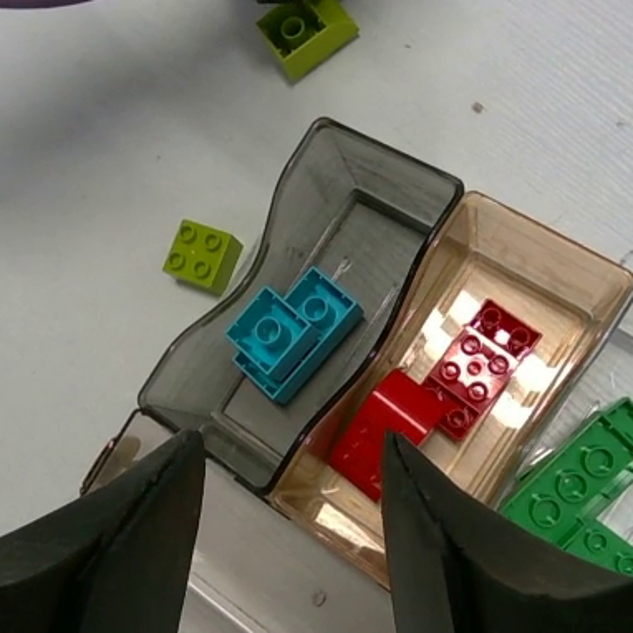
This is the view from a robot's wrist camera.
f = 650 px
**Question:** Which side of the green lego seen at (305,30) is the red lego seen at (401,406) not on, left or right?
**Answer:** left

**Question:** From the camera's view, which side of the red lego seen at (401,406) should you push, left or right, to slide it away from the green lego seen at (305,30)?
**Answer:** left

